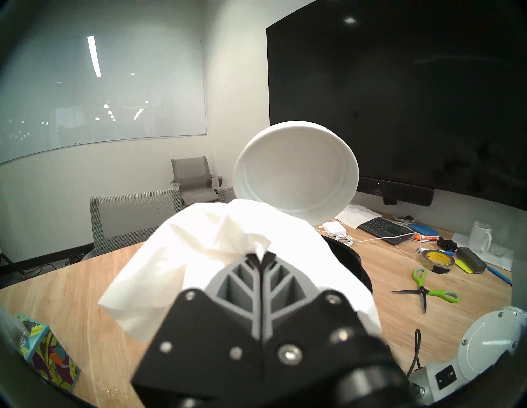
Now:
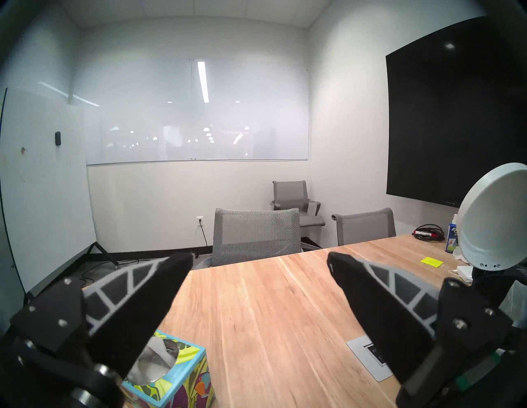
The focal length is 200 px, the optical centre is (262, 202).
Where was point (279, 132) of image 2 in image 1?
[175, 106]
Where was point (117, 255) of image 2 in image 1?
[22, 263]
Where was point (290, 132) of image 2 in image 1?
[186, 106]
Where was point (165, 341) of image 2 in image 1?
[24, 322]
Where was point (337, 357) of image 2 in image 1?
hidden
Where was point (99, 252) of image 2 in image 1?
[6, 264]
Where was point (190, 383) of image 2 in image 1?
[43, 352]
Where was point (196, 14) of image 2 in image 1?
out of view
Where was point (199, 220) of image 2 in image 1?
hidden
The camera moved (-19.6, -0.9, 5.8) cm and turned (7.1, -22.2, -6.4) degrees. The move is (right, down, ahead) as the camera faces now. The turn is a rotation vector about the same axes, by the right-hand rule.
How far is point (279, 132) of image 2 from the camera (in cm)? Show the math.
Same point in image 1: (175, 106)
Lens distortion: too large to triangulate
Depth ≈ 247.9 cm
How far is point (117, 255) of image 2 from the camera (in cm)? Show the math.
Same point in image 1: (22, 263)
Lens distortion: too large to triangulate
Depth ≈ 222.8 cm
